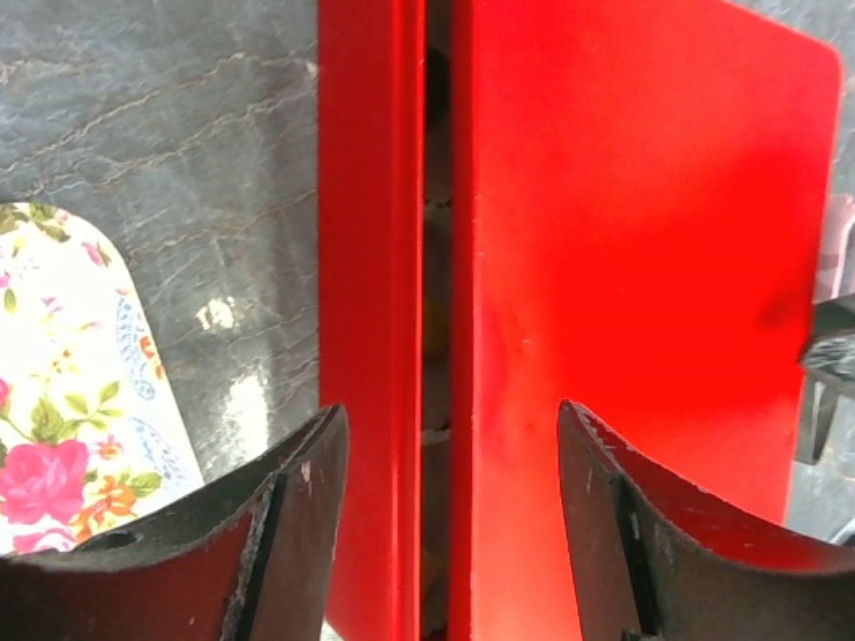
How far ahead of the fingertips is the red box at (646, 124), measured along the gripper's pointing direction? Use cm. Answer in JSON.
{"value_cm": 11}

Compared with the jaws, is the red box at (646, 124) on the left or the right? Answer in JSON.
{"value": "right"}

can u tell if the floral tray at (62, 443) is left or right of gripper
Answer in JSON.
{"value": "left"}

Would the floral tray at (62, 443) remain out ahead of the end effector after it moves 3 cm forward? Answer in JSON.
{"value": false}

